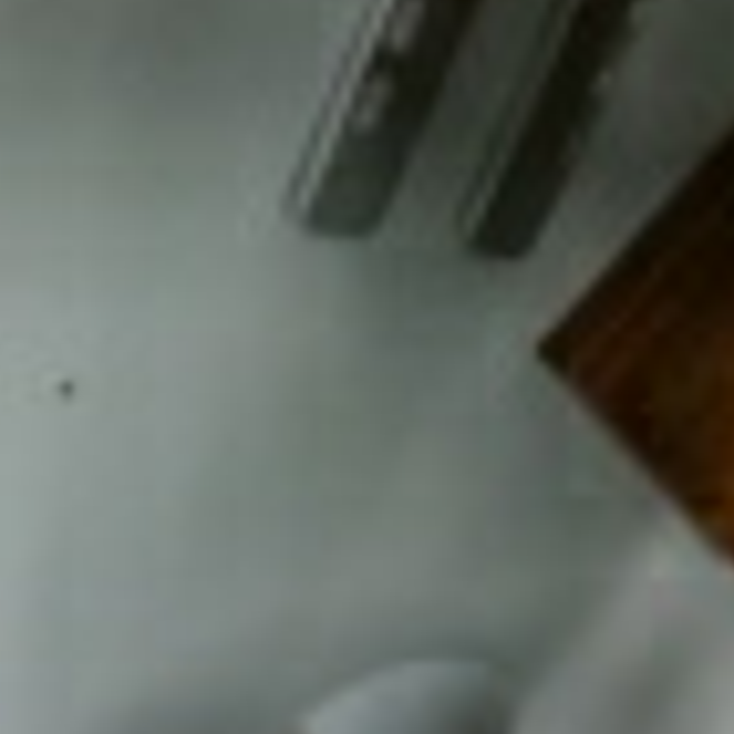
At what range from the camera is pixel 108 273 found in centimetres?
28.7

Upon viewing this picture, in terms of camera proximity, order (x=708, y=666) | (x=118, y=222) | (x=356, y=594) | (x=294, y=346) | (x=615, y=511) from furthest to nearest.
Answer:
(x=708, y=666), (x=615, y=511), (x=356, y=594), (x=294, y=346), (x=118, y=222)

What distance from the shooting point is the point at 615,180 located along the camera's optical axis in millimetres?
361

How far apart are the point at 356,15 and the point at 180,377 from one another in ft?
0.25

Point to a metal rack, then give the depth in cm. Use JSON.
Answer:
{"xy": [398, 56], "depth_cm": 29.5}

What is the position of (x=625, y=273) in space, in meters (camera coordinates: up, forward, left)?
(0.022, 0.375, -0.061)

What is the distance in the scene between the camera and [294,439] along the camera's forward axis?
0.34m

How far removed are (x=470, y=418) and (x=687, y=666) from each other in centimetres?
18.7

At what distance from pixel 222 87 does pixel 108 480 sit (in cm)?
8.3

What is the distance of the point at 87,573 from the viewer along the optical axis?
324mm

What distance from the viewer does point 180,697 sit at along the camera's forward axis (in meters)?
0.36

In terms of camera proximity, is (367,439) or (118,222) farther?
(367,439)

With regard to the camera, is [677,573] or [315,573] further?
[677,573]

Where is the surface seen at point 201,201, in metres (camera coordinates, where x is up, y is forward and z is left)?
(0.030, 0.291, 0.030)

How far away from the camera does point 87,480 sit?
31.0 cm

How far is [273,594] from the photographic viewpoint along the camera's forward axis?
14.38 inches

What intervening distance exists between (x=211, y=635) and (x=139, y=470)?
60 millimetres

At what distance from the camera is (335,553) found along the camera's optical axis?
0.37 metres
